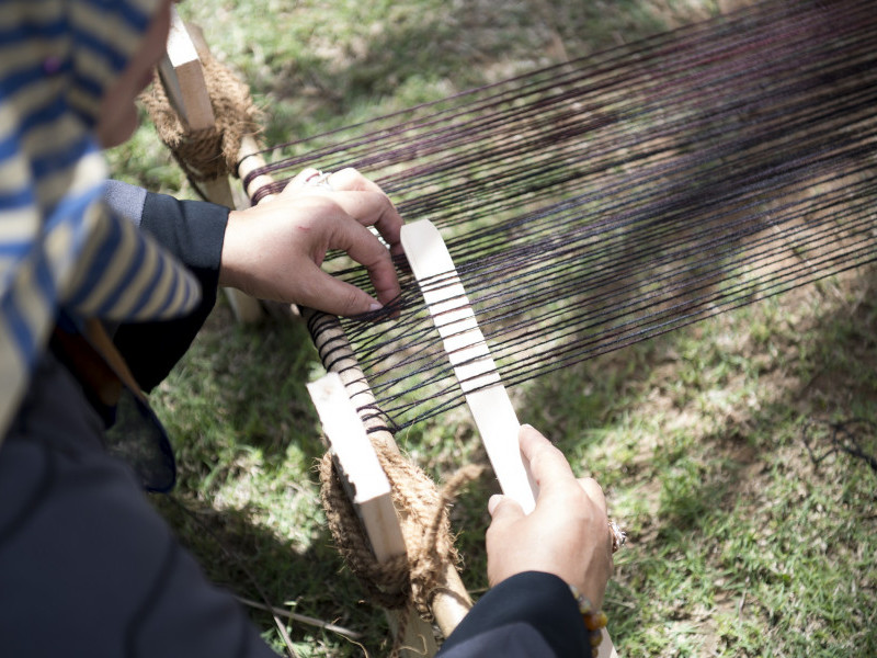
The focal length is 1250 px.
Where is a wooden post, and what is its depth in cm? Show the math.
Location: (361, 400)
Endpoints: (242, 142), (457, 620)
Apparent span = √((457 − 242)² + (620 − 142)²) = 524 px
Real span ≈ 45.3 cm
Depth = focal length × real span ÷ apparent span = 1250 × 45.3 ÷ 524 = 108.1 cm
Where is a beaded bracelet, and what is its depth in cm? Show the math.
Location: (590, 616)
Endpoints: (573, 585), (602, 641)
Apparent span = √((602 − 573)² + (641 − 585)²) = 63 px
Real span ≈ 4.7 cm
Depth = focal length × real span ÷ apparent span = 1250 × 4.7 ÷ 63 = 93.3 cm
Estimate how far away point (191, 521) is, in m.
1.430
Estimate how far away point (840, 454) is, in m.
1.429
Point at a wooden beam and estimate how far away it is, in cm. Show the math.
Location: (469, 358)
Endpoints: (414, 222), (531, 511)
Apparent span = √((531 − 414)² + (511 − 222)²) = 312 px
Real span ≈ 27.9 cm
Depth = focal length × real span ÷ apparent span = 1250 × 27.9 ÷ 312 = 111.8 cm
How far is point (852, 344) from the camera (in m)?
1.515
